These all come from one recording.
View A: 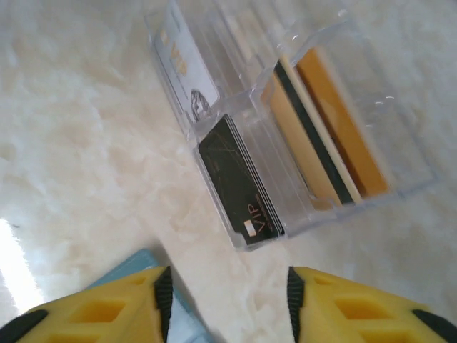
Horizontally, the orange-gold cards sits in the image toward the right.
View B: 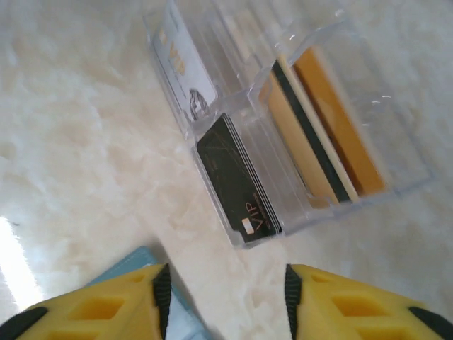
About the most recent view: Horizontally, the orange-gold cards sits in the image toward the right.
